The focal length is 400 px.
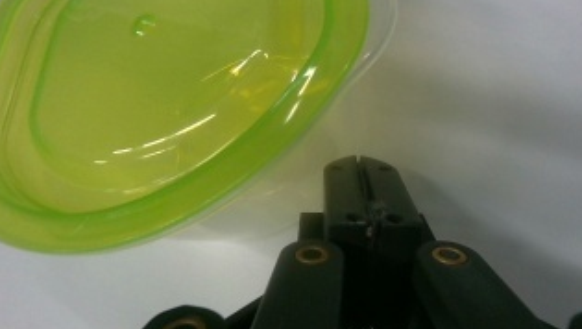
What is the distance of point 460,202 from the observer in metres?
0.112

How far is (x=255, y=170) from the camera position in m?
0.124

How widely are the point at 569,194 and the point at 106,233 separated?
0.147 metres

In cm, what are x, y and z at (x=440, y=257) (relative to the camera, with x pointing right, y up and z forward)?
(2.7, -1.7, 6.9)

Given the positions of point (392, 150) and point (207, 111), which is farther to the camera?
point (207, 111)

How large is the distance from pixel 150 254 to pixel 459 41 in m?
0.129

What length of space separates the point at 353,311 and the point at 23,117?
0.191 m

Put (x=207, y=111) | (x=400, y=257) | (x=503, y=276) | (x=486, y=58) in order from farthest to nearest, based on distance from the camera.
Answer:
1. (x=207, y=111)
2. (x=486, y=58)
3. (x=503, y=276)
4. (x=400, y=257)

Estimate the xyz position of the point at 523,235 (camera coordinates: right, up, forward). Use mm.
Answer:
(62, -19, 102)

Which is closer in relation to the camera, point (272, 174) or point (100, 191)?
point (272, 174)

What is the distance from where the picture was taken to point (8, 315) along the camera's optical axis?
159 millimetres

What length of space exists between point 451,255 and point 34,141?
190mm

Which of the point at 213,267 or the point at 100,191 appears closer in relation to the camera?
the point at 213,267

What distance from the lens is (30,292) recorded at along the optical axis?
159mm

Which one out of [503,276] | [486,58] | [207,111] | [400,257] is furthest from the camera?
[207,111]

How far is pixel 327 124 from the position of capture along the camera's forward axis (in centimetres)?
12.8

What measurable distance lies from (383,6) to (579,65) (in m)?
0.064

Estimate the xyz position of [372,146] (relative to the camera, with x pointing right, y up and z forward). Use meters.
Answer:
(0.024, 0.005, 0.117)

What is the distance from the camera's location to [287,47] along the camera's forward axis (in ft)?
0.496

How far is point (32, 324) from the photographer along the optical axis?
0.153 m

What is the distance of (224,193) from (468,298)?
8.2 centimetres

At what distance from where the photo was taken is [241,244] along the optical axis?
4.92 inches

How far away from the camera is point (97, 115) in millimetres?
182
